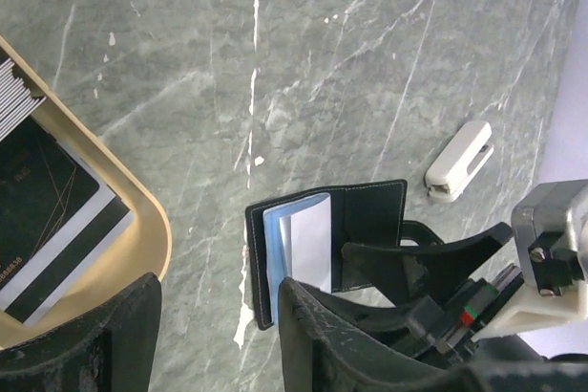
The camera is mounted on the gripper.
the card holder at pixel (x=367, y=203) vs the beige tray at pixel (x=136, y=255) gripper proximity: the beige tray
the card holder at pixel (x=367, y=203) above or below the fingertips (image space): above
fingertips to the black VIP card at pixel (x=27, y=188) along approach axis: 6.8cm
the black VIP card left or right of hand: left
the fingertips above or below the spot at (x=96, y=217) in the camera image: below
